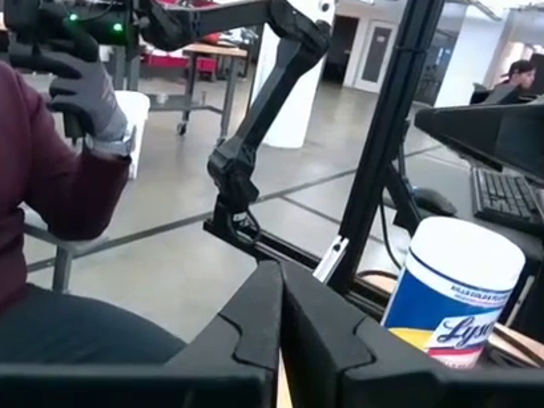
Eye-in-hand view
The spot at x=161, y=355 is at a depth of 0.69 meters.
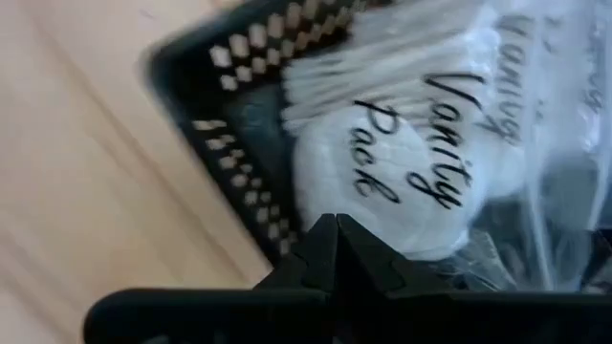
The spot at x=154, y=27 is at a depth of 0.13 meters.
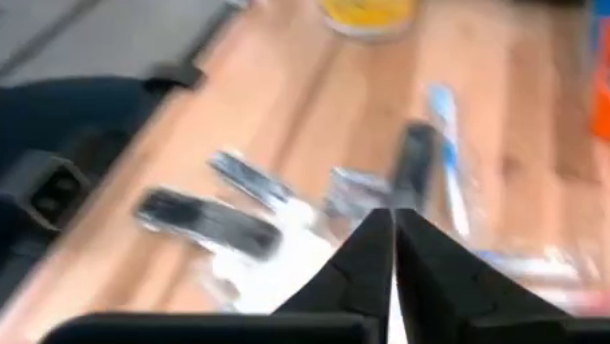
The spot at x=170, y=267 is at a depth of 0.33 meters.
